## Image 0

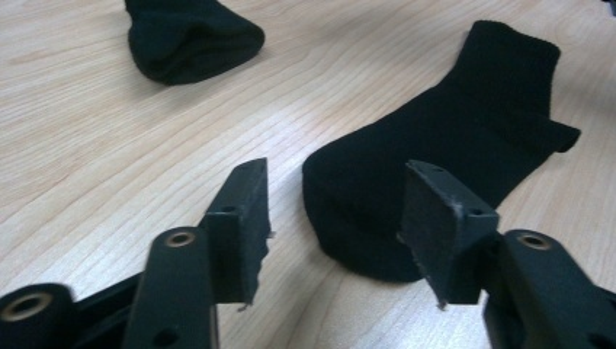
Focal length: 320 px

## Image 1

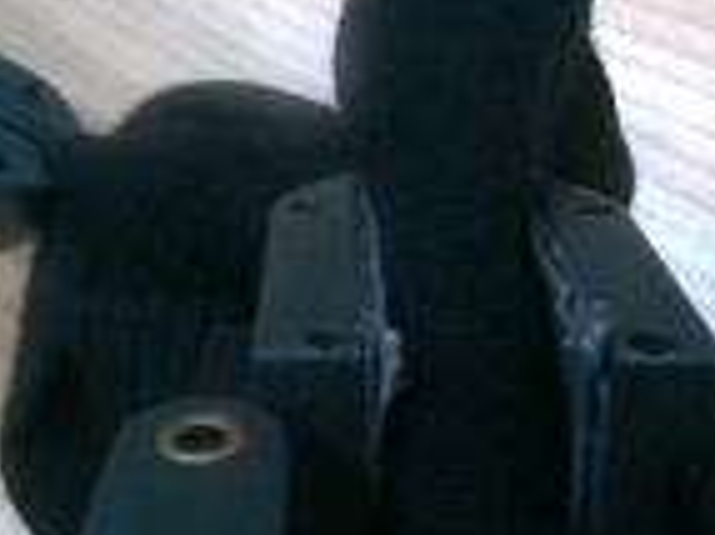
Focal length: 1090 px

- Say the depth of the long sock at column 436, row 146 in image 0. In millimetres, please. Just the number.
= 187
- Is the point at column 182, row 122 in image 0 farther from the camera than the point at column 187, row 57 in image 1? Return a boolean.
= false
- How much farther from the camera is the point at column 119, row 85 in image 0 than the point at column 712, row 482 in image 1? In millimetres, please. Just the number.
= 109
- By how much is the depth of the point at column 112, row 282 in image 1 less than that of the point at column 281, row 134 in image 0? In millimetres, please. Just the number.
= 46
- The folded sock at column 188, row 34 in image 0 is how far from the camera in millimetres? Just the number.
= 168
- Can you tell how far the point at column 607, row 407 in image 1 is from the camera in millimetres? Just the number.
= 75
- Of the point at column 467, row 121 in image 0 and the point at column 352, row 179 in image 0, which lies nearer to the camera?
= point at column 352, row 179 in image 0
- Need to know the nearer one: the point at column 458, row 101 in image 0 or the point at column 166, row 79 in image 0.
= point at column 166, row 79 in image 0
